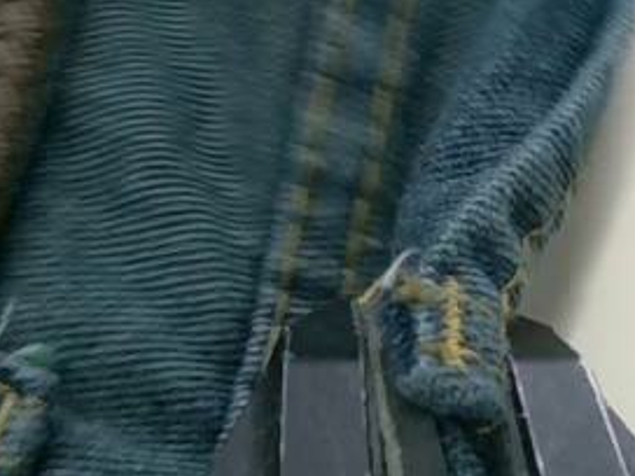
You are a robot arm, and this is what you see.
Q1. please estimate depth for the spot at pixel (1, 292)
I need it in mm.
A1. Close to 99 mm.

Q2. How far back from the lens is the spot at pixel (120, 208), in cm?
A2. Around 10.5 cm.

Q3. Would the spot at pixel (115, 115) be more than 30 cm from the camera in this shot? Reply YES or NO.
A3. NO

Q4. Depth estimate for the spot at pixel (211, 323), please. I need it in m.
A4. Somewhere near 0.098 m.

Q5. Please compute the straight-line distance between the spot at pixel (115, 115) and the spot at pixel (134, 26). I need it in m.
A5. About 0.012 m apart.

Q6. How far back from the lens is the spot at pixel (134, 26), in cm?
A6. Roughly 11.5 cm.

